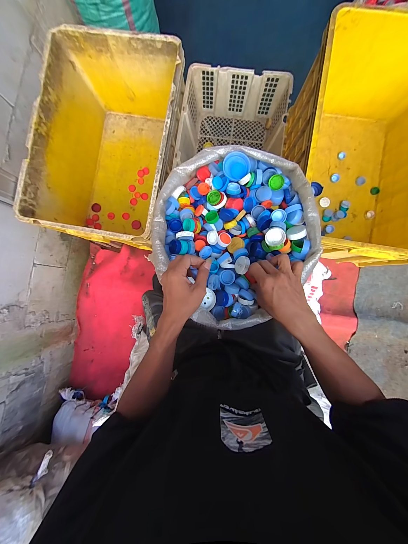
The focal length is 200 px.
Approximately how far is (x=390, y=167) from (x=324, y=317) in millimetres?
842

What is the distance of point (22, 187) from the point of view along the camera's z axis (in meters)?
0.60

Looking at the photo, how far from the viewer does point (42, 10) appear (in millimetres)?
800

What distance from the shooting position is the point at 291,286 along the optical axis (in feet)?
1.10

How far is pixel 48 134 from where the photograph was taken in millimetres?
640

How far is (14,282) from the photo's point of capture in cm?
88.3

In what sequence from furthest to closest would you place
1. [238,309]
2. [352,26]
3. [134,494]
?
[352,26], [238,309], [134,494]

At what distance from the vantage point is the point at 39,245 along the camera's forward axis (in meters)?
0.96

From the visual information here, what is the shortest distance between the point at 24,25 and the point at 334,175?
131.5cm

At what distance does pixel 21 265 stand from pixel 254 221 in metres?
1.06

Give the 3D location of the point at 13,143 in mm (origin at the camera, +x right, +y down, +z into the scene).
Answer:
(-747, -506, 773)

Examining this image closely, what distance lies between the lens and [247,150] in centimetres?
41.8

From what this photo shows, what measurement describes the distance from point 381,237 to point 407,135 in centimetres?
36.5

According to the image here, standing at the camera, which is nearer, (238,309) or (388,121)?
(238,309)

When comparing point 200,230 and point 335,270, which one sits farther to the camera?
point 335,270

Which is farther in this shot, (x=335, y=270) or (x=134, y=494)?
(x=335, y=270)

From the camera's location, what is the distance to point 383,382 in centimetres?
121.9

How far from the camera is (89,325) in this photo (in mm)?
1349

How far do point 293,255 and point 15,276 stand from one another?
1.13 meters

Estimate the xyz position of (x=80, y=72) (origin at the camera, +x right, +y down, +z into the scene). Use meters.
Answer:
(-0.446, -0.720, 0.710)

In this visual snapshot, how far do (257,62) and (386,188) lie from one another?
106.6cm

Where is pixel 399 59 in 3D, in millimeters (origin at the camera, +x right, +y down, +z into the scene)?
(594, -649, 600)

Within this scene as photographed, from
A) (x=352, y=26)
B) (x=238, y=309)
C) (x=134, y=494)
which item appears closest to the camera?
(x=134, y=494)
